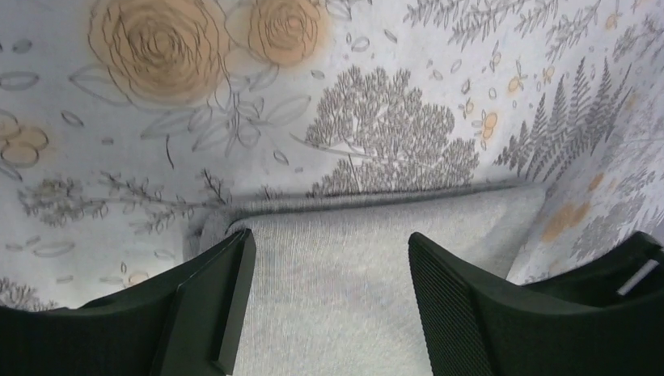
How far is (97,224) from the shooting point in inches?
4.87

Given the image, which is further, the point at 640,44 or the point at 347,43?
the point at 640,44

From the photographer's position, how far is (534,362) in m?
0.057

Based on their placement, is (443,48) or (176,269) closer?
(176,269)

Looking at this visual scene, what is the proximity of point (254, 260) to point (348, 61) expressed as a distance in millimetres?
93

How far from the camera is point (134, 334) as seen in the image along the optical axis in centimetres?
6.1

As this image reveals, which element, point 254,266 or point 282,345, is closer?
point 254,266

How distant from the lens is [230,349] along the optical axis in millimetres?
117

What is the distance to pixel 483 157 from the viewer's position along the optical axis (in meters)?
0.222

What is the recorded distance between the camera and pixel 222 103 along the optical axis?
0.126 m

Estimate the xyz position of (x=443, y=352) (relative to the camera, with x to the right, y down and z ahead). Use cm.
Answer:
(3.3, 4.8, 10.0)

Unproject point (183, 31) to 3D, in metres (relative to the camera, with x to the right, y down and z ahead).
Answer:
(-0.047, -0.049, 0.110)

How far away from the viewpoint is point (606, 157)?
0.323 meters

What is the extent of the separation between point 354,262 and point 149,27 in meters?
0.146

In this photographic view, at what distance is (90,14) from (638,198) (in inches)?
22.45

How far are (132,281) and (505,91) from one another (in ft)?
0.705

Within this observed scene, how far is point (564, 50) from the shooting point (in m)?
0.212

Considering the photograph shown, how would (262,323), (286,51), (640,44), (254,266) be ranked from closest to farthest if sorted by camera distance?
1. (286,51)
2. (254,266)
3. (262,323)
4. (640,44)

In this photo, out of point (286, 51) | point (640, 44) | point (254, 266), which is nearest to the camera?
point (286, 51)

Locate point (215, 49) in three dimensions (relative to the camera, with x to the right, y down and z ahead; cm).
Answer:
(-3.9, -4.6, 11.7)

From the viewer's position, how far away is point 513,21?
180mm

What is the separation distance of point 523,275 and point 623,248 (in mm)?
105

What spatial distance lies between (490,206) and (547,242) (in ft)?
0.561
